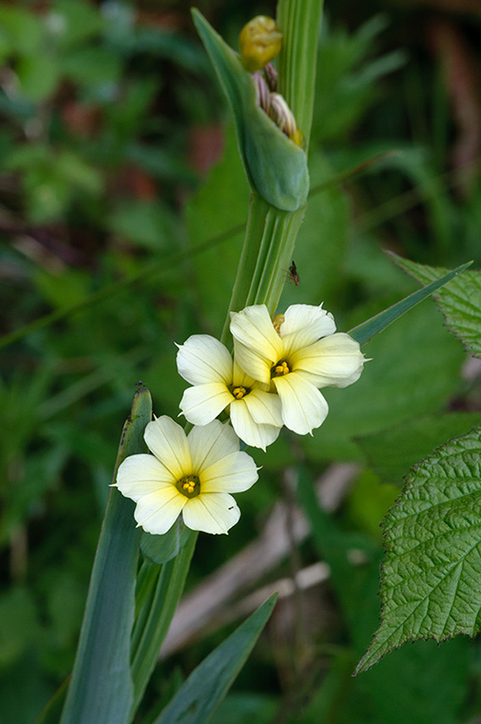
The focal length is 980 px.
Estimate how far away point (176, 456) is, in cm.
15.6
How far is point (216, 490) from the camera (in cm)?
15.4
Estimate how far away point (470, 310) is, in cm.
18.8
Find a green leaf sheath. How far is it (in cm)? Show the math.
Location: (111, 600)
Edges: (94, 721), (142, 387)
Apparent size = sqrt((142 - 94)**2 + (721 - 387)**2) = 337 px
Physical size ~ 5.8 cm
Distance from the camera = focal length * physical size / apparent size = 980 * 5.8 / 337 = 16.9 cm
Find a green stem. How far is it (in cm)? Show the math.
Location: (156, 613)
Edges: (131, 713), (191, 534)
Apparent size = sqrt((191 - 131)**2 + (713 - 534)**2) = 189 px
Physical size ~ 3.4 cm
Distance from the camera = focal length * physical size / apparent size = 980 * 3.4 / 189 = 17.6 cm
